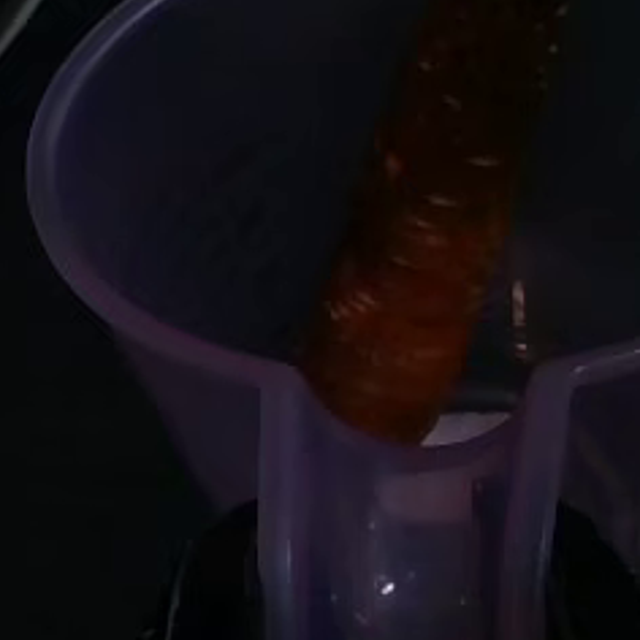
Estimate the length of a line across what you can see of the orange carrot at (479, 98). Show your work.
Real span ~ 1.5 cm
Edges: (399, 72), (536, 118)
Apparent span = sqrt((536 - 399)**2 + (118 - 72)**2) = 145 px
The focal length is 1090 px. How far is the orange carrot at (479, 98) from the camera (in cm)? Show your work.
Distance from the camera = focal length * real span / apparent span = 1090 * 1.5 / 145 = 11.3 cm
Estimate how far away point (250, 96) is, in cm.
14.1
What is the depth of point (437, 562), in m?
0.093
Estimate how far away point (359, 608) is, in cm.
9.4
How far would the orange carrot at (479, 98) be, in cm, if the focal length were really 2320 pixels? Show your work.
Distance from the camera = focal length * real span / apparent span = 2320 * 1.5 / 145 = 24.0 cm
